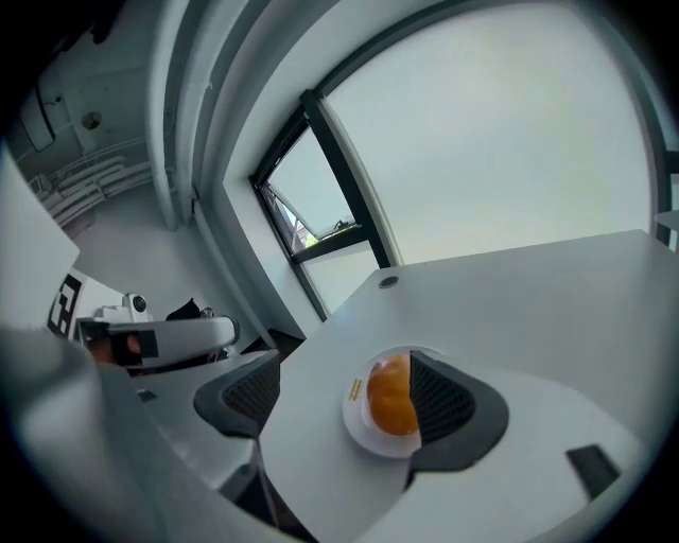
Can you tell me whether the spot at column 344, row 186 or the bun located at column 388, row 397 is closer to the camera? The bun located at column 388, row 397.
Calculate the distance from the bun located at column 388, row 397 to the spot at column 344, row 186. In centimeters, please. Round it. 88 cm.
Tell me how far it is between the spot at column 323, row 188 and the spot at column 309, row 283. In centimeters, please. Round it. 87 cm.
